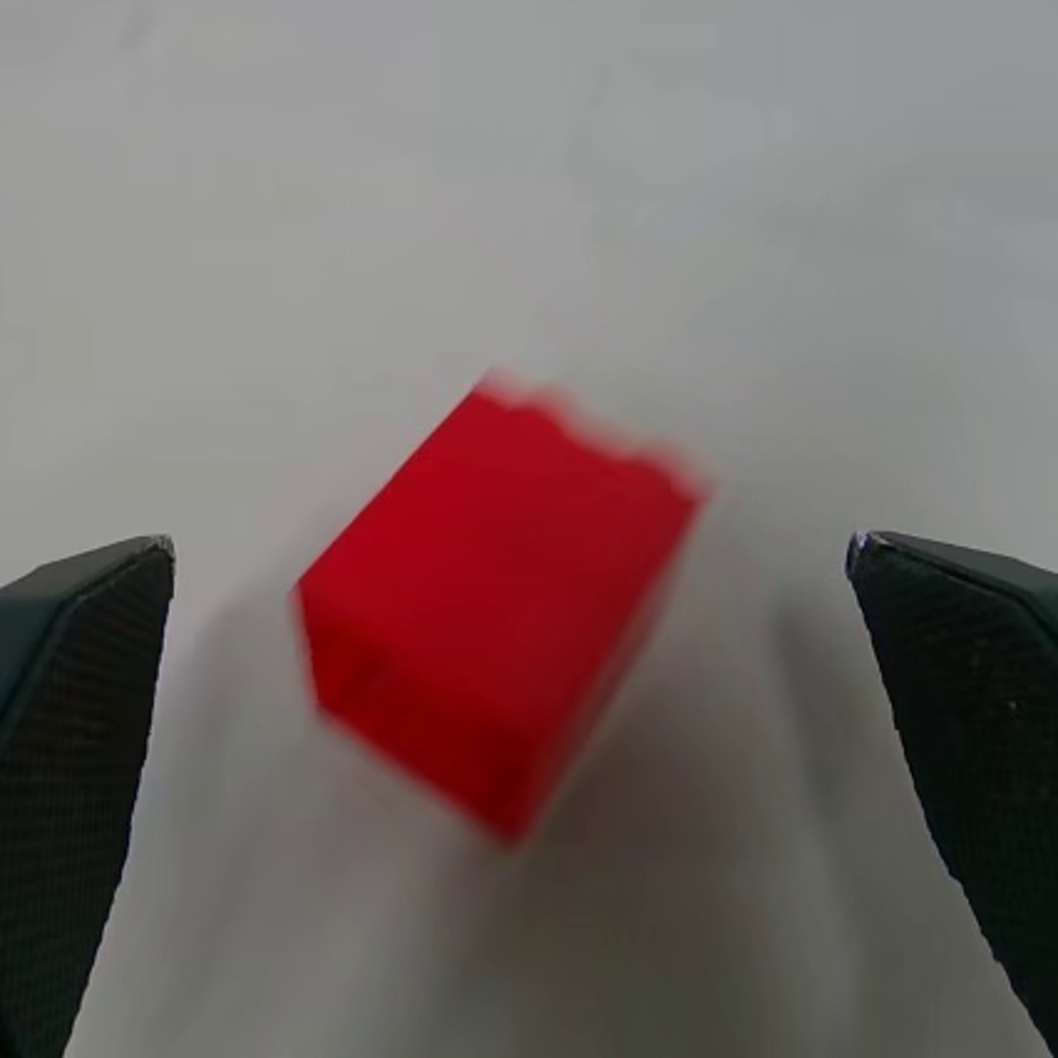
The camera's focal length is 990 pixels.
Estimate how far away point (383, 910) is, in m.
0.106
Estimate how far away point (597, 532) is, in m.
0.102
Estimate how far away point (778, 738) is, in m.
0.112
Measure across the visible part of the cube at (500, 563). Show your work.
Physical size ≈ 4.3 cm
Opposite edges: (383, 757), (583, 428)
Apparent size = sqrt((583 - 383)^2 + (757 - 428)^2) = 385 px
